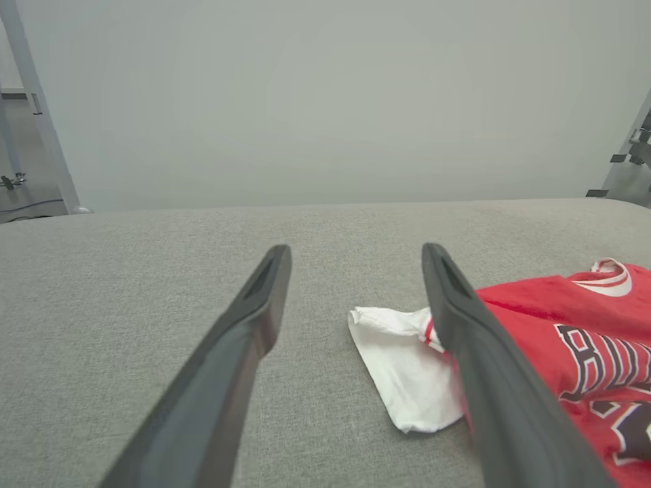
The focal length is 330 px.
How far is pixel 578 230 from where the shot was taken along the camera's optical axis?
1.404 ft

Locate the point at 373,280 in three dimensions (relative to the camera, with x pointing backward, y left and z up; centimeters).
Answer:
(-31.1, -4.5, -3.5)

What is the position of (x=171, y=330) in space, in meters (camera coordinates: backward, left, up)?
(-0.256, 0.116, -0.065)

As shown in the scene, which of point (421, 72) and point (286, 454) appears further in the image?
point (421, 72)

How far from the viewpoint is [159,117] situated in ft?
1.906

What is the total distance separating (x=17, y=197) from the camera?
3.943 feet

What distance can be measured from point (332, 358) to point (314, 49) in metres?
0.511

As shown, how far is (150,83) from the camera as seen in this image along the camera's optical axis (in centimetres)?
54.9

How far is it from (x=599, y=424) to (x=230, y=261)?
305 millimetres

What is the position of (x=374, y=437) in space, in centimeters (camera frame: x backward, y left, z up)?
(-19.9, -3.0, -11.6)

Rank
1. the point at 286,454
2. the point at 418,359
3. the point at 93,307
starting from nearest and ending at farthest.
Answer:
the point at 286,454 < the point at 418,359 < the point at 93,307

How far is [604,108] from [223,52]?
2.546 ft

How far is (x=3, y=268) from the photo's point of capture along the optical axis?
31.6cm

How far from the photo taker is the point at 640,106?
66.0 cm

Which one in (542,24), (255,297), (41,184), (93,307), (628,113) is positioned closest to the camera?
(255,297)

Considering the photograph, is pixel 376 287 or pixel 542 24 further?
pixel 542 24

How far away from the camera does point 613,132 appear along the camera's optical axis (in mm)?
690

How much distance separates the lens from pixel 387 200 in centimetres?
72.2

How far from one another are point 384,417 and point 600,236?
1.345 feet

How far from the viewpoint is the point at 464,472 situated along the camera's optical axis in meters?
0.185

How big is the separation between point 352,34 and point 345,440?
1.896 ft

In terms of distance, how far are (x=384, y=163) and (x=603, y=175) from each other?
0.562m

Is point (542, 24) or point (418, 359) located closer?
point (418, 359)
